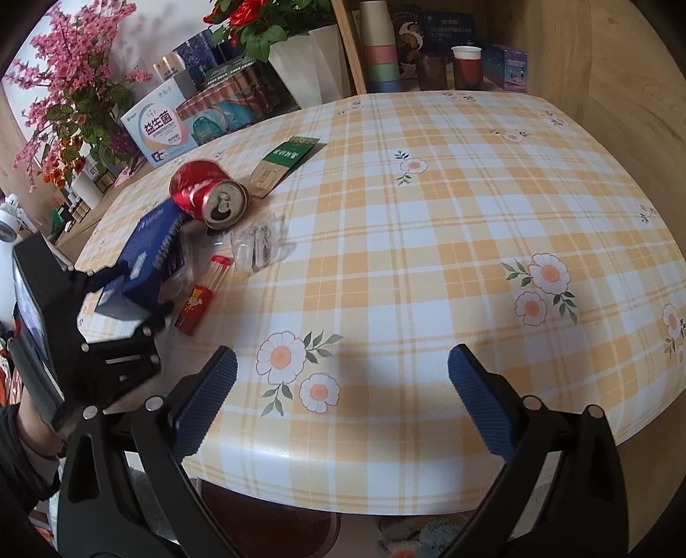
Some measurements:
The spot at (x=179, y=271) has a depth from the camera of 8.6 inches.
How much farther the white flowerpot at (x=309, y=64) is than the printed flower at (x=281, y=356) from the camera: 8.7 inches.
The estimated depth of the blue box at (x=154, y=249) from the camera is 8.2 inches.
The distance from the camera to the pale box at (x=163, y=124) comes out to 21.4 inches.
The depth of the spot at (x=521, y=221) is 7.6 inches.
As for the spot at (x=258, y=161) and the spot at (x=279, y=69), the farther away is the spot at (x=279, y=69).
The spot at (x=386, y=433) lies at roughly 5.3 inches from the camera.
